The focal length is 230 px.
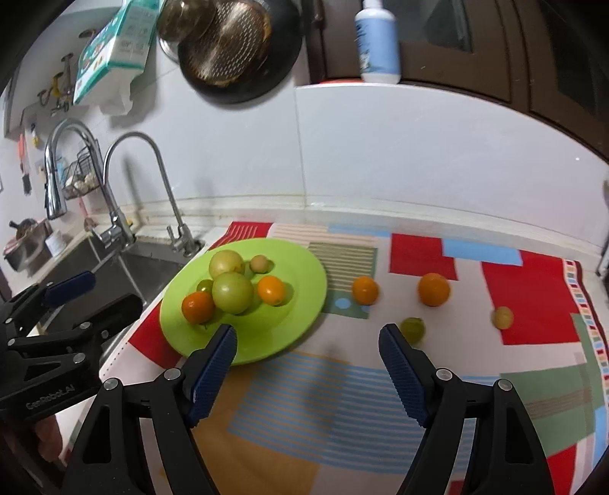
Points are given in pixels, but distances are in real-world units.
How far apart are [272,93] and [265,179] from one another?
15.6cm

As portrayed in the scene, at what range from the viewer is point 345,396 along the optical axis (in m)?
0.183

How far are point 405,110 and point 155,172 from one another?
0.546m

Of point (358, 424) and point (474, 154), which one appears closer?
point (358, 424)

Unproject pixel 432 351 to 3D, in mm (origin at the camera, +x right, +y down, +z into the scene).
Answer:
(128, 92, 206)

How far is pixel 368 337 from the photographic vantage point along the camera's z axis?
232 millimetres

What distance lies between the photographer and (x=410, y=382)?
7.4cm

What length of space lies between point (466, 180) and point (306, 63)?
1.062 feet

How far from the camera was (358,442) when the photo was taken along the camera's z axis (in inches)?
5.78

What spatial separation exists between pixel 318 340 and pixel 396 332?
0.146 m

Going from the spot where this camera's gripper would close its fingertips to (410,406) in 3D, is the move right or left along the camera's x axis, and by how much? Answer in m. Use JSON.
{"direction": "right", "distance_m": 0.037}

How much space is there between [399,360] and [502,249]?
364mm

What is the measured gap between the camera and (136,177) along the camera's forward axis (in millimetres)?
483

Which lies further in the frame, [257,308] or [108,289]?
[108,289]

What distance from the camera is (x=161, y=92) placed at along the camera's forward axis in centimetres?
31.8

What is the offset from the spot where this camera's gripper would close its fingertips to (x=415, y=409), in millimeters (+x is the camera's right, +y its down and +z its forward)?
(37, 16, -64)

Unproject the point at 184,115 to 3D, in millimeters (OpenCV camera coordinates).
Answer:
(-241, -286, 347)

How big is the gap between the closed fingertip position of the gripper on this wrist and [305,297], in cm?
14.0

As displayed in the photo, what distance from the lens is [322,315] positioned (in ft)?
0.864

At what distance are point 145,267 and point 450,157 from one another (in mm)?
602

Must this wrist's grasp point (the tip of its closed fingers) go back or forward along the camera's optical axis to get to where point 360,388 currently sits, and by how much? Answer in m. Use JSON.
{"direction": "forward", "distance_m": 0.059}

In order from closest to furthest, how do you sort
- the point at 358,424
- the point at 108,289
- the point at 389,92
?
the point at 358,424 < the point at 389,92 < the point at 108,289

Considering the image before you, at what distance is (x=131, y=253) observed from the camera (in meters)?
0.474

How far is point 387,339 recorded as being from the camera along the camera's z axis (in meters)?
0.103

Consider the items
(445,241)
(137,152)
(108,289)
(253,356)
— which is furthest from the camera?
(137,152)

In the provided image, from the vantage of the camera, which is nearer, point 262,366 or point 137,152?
point 262,366

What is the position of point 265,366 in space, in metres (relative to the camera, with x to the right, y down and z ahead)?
(-0.042, 0.103, 0.215)
